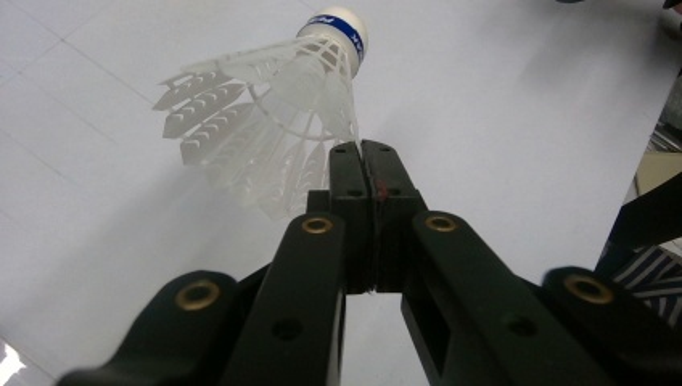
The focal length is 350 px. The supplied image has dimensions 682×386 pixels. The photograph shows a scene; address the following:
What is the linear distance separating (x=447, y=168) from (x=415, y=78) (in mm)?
66

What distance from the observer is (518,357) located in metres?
0.046

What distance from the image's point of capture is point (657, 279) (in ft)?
1.058

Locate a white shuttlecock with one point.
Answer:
(266, 103)

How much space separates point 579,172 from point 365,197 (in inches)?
8.36

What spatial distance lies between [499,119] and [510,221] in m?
0.070

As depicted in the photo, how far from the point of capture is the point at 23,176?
183mm

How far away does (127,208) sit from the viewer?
186 mm

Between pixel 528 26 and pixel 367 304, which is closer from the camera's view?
pixel 367 304

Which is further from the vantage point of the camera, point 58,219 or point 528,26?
point 528,26

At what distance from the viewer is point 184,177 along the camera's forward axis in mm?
195

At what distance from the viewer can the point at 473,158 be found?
22.3 centimetres

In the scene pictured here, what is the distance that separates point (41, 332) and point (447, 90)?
26.5 cm

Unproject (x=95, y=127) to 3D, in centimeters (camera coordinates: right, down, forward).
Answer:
(-14.1, -3.8, 19.6)

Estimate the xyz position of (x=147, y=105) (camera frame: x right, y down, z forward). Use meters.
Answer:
(-0.116, -0.053, 0.204)

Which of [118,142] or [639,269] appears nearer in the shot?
[118,142]

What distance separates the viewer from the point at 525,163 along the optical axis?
0.749 feet

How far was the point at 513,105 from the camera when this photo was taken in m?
0.240
